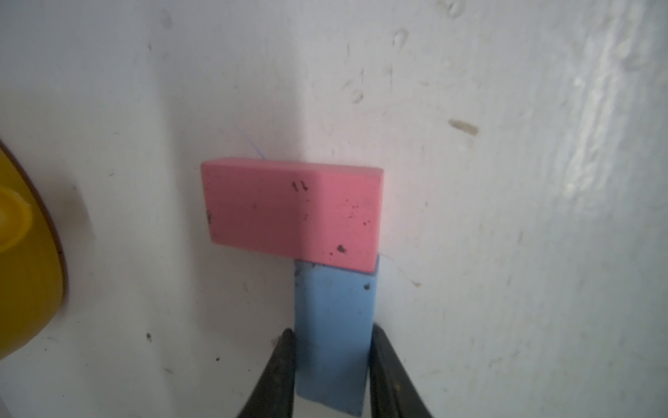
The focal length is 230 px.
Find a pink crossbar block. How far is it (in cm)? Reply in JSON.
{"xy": [292, 211], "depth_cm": 7.3}
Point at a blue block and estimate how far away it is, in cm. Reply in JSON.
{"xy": [334, 297], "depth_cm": 7.9}
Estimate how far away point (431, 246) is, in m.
0.080
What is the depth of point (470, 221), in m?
0.074
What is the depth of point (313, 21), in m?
0.071
